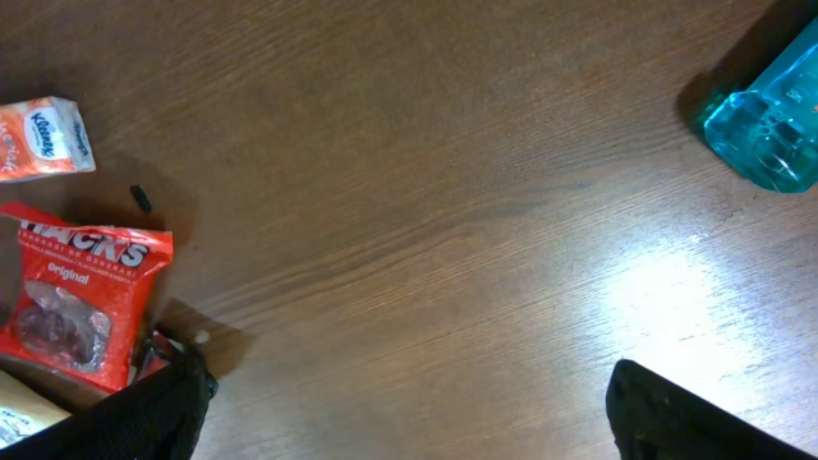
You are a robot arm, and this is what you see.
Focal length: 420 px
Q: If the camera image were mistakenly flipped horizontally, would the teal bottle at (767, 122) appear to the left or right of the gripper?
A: Left
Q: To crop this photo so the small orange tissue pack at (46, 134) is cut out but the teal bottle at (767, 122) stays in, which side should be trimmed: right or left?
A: Left
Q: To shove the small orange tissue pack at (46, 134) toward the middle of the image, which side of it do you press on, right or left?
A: Left
